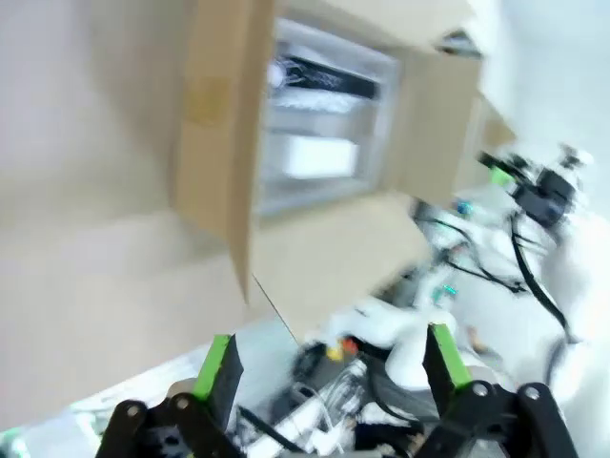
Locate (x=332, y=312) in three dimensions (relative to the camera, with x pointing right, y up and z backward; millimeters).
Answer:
(27, -79, -342)

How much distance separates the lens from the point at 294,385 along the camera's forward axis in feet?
3.645

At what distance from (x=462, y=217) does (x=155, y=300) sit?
5.997 feet

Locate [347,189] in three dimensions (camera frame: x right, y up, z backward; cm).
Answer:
(6.4, 6.8, -51.6)

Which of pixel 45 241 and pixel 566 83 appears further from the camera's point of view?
pixel 566 83

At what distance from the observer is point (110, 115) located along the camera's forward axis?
28.5 cm

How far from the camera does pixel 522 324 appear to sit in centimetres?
265.6

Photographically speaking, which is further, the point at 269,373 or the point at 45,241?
the point at 269,373

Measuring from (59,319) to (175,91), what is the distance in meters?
0.279

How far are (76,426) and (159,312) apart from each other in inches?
10.51

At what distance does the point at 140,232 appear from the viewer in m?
0.359

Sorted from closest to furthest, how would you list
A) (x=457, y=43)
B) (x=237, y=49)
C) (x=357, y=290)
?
1. (x=237, y=49)
2. (x=357, y=290)
3. (x=457, y=43)

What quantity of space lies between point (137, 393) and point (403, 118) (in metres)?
0.708

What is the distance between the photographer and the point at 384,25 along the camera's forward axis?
1.236ft

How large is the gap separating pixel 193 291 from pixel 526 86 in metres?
3.101

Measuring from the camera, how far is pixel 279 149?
0.413 m

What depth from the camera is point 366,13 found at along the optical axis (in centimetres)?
33.9

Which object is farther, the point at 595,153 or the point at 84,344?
the point at 595,153

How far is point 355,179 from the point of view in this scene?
527 millimetres

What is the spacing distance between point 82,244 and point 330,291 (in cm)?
26.6

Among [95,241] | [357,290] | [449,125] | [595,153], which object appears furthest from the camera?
[595,153]

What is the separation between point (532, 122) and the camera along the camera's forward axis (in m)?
2.388

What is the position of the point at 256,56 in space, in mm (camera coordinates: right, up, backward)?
(-36, 134, -236)
